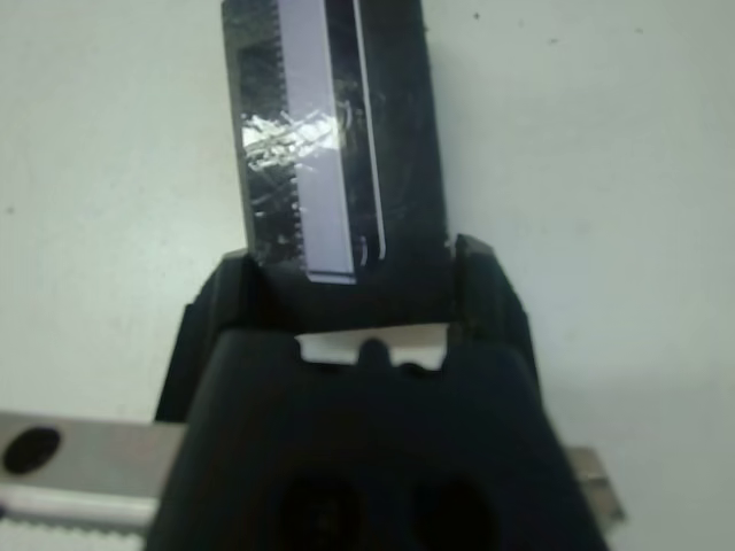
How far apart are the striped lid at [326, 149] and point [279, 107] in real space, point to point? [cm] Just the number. 1.8
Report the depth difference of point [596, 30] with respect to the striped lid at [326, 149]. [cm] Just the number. 3.3
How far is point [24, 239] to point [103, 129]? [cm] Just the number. 5.2
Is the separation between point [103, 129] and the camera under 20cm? yes
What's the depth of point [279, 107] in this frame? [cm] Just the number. 9.3
